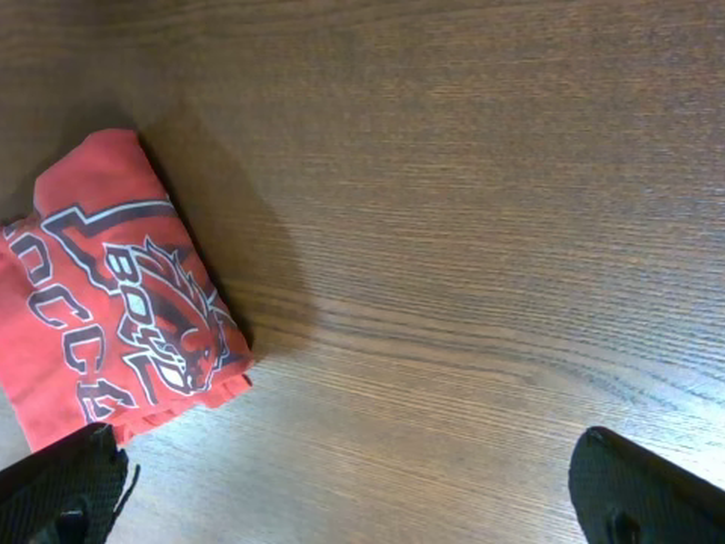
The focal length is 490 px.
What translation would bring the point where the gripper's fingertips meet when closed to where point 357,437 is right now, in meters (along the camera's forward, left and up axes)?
(0.204, 0.000, -0.066)

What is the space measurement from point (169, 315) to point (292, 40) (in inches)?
6.29

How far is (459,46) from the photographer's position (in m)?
0.22

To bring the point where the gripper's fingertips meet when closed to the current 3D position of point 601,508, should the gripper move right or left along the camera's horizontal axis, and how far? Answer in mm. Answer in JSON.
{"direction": "right", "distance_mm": 45}

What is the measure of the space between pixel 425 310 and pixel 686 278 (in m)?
0.12

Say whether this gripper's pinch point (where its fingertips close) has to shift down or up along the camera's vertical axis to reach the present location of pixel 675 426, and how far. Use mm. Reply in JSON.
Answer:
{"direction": "down", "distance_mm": 36}

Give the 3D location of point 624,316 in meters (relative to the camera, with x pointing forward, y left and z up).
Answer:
(0.223, -0.118, -0.020)

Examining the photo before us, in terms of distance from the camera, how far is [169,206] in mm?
286

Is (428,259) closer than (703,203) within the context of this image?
No

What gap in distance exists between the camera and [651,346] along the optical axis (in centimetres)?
22.3

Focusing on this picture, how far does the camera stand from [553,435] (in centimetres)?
25.1

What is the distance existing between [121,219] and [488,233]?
0.20 metres

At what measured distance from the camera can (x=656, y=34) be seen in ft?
0.63

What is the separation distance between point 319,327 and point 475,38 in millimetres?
170

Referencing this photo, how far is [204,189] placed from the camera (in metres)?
0.29

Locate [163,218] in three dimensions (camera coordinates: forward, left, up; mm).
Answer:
(277, 114, 31)

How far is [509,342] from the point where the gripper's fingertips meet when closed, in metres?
0.17

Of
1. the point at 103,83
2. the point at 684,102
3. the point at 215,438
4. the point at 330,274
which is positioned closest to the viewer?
the point at 684,102

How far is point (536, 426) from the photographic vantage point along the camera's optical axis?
253mm

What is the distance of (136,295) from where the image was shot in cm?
26.6

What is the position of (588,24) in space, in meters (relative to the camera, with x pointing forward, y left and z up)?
(0.199, -0.091, 0.100)

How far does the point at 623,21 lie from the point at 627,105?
0.104ft

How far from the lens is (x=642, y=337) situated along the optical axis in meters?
0.22

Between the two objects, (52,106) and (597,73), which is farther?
(52,106)

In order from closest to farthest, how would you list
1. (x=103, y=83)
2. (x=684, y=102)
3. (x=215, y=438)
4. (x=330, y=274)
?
1. (x=684, y=102)
2. (x=330, y=274)
3. (x=103, y=83)
4. (x=215, y=438)

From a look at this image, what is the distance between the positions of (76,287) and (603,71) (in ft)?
0.96
